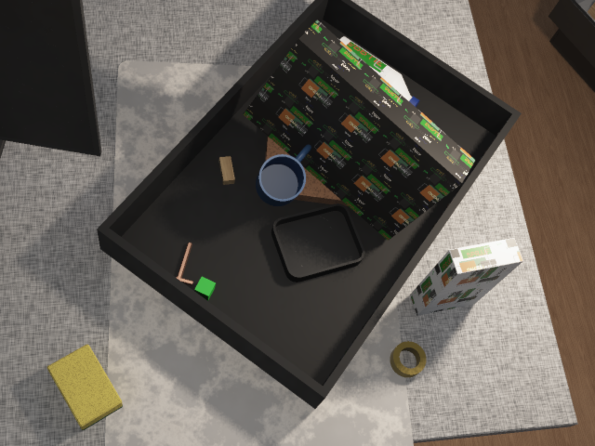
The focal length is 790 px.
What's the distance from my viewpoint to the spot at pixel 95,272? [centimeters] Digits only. 117
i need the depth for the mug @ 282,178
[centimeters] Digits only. 123
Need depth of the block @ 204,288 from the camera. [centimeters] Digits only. 116
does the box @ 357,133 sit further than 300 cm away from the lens Nope
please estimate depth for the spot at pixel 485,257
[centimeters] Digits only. 107
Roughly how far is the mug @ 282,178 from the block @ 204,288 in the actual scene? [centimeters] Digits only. 21
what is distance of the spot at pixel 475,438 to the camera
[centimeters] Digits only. 194
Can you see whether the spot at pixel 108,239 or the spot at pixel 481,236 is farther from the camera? spot at pixel 481,236
